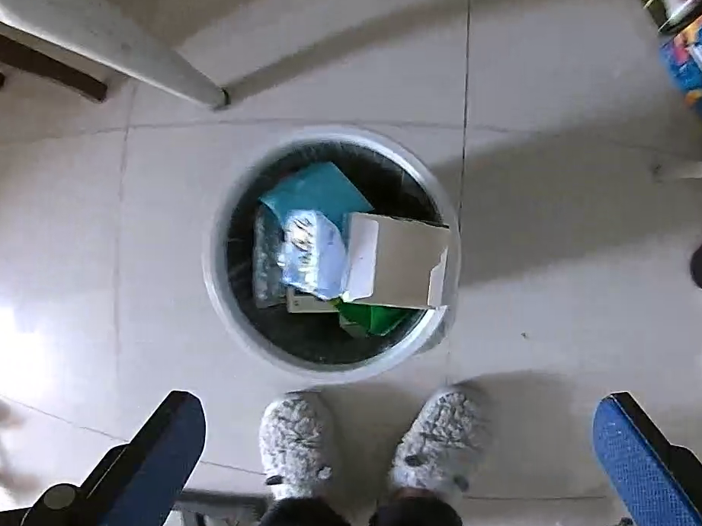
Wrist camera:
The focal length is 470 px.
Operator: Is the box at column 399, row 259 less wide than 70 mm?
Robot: no
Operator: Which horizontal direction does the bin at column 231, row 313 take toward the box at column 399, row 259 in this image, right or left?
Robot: right
